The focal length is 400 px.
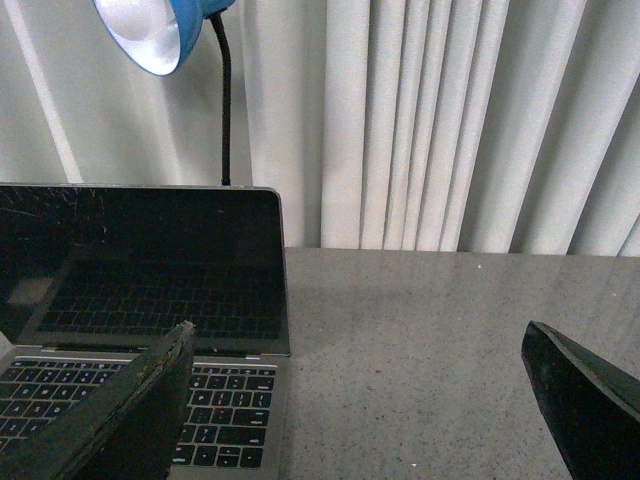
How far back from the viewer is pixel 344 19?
44.6 centimetres

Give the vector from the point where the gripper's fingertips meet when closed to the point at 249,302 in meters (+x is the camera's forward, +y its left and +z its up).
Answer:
(0.268, 0.074, -0.031)

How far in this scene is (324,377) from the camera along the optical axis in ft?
1.348

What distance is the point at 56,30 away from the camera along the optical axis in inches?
18.76

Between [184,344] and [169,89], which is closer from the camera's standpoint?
[184,344]

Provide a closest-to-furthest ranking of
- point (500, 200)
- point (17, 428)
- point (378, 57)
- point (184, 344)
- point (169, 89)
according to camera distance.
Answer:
point (184, 344) → point (17, 428) → point (378, 57) → point (169, 89) → point (500, 200)

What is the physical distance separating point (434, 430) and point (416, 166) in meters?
0.334

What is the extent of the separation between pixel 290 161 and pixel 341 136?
0.269 feet

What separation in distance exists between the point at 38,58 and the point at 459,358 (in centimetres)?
60.6

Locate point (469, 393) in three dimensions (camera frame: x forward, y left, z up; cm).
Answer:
(39.4, -14.8, -14.8)

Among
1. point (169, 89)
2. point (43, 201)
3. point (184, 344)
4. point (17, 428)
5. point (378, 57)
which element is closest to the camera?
point (184, 344)

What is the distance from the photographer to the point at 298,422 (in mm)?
365

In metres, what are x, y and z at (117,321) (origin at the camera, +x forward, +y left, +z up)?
(0.393, 0.202, -0.076)

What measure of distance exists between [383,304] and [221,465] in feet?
0.884

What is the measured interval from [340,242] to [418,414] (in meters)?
0.305

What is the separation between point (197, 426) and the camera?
35.2 centimetres

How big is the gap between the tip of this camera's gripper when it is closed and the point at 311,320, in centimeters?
39.1

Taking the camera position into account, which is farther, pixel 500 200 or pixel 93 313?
pixel 500 200

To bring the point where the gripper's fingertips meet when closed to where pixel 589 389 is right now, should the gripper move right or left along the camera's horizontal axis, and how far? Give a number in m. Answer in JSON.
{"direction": "right", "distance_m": 0.046}

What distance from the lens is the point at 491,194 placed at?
590mm

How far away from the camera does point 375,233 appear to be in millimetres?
611

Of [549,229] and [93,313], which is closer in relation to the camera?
[93,313]

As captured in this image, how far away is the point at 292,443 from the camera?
0.348 meters

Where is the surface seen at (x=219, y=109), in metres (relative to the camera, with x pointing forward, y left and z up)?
(0.548, 0.140, 0.188)

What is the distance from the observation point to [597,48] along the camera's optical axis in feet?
1.556

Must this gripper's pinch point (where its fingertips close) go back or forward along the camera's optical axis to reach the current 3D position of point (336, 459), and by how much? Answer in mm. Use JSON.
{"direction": "forward", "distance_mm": 234}

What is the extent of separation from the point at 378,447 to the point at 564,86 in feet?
1.636
